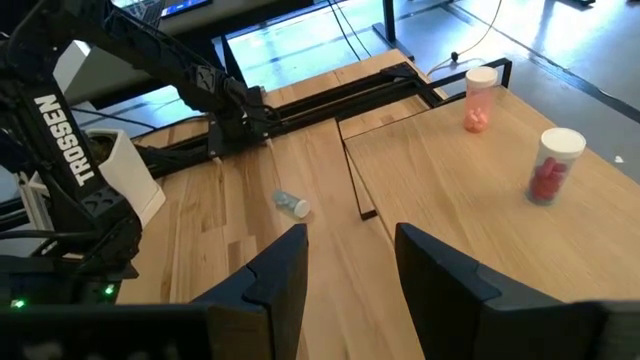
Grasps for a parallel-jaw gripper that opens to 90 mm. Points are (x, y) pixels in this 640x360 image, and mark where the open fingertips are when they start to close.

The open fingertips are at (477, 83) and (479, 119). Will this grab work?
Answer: Yes

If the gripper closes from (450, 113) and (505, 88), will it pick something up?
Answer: Yes

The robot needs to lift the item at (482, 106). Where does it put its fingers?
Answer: [[453, 114], [502, 87]]

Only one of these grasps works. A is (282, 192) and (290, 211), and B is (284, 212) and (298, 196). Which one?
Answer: B

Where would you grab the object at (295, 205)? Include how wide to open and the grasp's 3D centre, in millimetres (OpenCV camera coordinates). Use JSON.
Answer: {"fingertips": [[281, 212], [298, 194]], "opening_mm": 41, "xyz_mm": [-59, 36, 511]}

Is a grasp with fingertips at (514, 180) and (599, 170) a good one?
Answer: Yes

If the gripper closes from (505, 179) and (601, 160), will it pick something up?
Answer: Yes

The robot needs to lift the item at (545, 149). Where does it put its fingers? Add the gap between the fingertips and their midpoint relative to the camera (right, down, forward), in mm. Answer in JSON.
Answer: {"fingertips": [[517, 160], [590, 179]], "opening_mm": 49, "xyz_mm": [171, -8, 245]}

